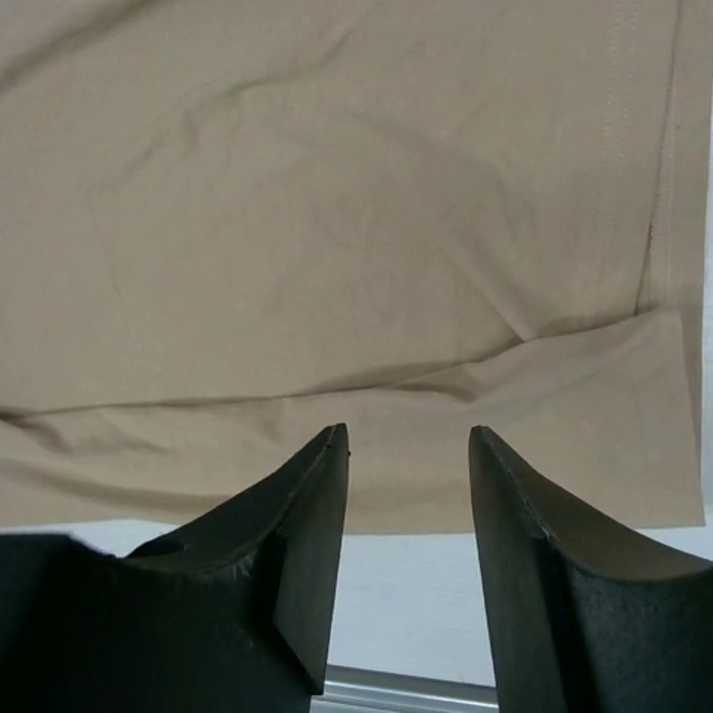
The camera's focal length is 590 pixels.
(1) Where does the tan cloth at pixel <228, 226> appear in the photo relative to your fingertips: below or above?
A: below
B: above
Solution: B: above
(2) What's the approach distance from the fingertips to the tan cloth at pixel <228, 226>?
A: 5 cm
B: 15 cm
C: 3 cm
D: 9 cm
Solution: B: 15 cm
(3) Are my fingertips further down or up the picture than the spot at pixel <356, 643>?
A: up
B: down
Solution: A: up
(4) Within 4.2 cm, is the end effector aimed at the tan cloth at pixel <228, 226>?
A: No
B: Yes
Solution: A: No
